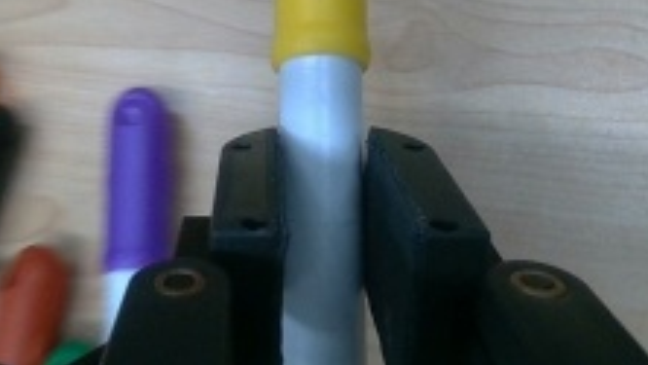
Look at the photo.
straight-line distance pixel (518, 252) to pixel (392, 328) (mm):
75
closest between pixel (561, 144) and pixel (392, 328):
pixel (392, 328)
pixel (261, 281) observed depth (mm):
79
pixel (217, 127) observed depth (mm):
168
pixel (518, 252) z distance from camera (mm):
150
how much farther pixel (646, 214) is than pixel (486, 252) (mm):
71
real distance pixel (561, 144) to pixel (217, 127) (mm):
85
